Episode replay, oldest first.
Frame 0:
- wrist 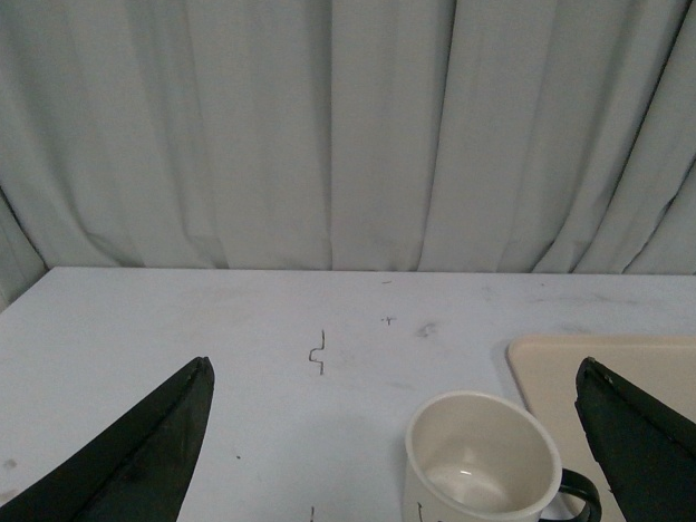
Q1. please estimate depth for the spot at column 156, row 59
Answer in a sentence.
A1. I'd estimate 17.7 in.

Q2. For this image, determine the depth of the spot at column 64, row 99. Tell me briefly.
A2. 18.7 in, roughly.

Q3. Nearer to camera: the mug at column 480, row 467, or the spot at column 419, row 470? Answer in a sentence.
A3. The spot at column 419, row 470 is nearer.

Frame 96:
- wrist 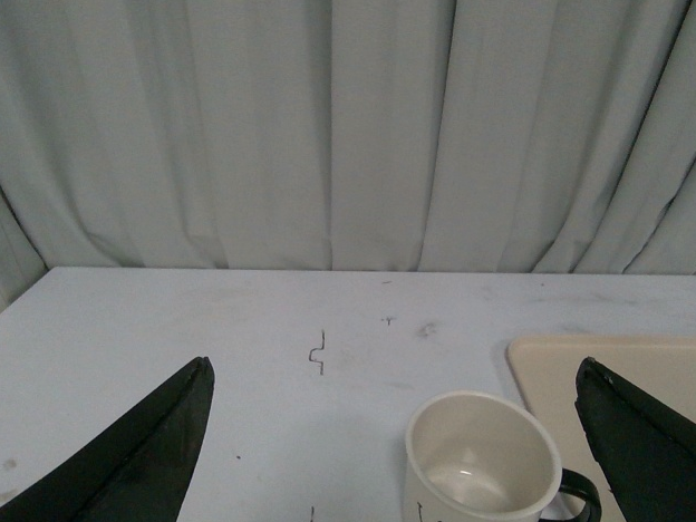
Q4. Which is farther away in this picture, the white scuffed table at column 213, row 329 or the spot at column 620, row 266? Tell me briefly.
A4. Farther: the spot at column 620, row 266

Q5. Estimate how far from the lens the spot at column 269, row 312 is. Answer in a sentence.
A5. That's 20.9 in.

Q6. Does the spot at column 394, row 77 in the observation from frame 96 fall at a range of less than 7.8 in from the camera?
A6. No.

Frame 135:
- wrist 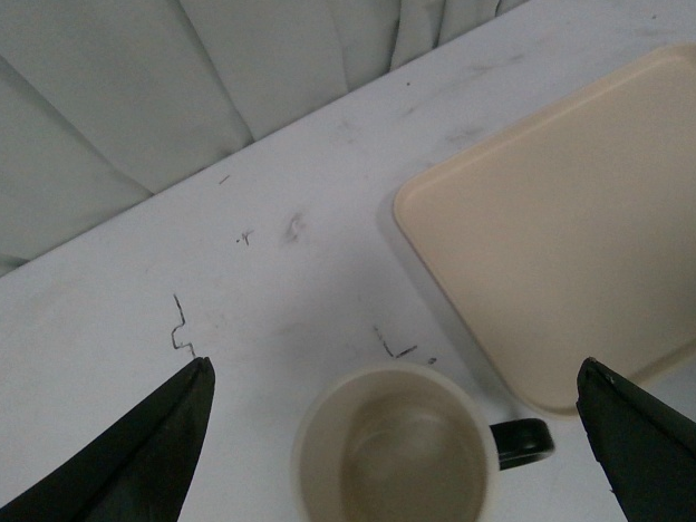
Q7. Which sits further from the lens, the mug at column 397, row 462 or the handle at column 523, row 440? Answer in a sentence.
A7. The more distant is the mug.

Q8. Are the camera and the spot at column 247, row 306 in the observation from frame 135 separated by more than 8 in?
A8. Yes.

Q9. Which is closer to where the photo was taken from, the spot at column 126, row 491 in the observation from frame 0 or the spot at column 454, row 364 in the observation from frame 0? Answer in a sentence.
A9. The spot at column 126, row 491 in the observation from frame 0 is nearer.

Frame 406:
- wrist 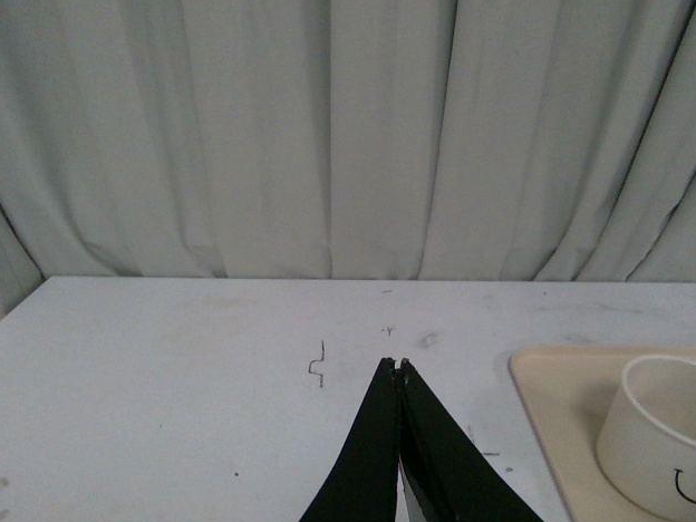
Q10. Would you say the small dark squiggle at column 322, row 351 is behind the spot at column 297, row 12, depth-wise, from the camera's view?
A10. Yes.

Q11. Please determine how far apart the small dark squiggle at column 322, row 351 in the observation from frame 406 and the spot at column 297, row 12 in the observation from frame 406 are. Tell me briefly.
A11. roughly 13.2 in

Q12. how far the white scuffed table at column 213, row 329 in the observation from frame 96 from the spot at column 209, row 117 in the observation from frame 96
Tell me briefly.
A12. 9.1 in

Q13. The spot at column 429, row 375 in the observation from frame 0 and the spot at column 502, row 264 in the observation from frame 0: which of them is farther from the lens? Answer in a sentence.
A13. The more distant is the spot at column 502, row 264 in the observation from frame 0.

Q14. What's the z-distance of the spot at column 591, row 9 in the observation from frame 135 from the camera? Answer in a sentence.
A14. I'd estimate 17.5 in.

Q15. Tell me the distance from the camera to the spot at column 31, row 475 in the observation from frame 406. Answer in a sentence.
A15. That's 13.9 in.

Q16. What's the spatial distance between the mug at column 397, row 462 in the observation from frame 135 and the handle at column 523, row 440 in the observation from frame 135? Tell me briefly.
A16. roughly 3.8 in

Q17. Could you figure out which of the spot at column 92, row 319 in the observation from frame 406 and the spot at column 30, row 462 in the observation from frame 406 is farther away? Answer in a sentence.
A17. The spot at column 92, row 319 in the observation from frame 406 is further away.

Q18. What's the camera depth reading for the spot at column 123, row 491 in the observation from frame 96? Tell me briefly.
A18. Close to 2.6 in.

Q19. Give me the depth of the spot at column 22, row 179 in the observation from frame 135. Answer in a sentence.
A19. The spot at column 22, row 179 in the observation from frame 135 sits about 14.0 in away.

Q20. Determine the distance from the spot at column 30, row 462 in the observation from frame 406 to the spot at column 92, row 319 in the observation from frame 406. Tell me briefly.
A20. Around 7.8 in, point to point.

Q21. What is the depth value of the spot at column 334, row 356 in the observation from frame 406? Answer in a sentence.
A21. It's 18.8 in away.

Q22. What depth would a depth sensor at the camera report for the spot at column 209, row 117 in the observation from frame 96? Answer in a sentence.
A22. It's about 18.6 in away.

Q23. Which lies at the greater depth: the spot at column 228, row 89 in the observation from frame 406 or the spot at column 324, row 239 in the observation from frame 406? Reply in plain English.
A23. Probably the spot at column 324, row 239 in the observation from frame 406.

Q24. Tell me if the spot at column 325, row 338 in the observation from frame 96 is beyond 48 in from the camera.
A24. No.

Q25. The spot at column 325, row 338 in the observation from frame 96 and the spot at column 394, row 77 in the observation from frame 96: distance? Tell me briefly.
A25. About 11.1 in, straight-line.

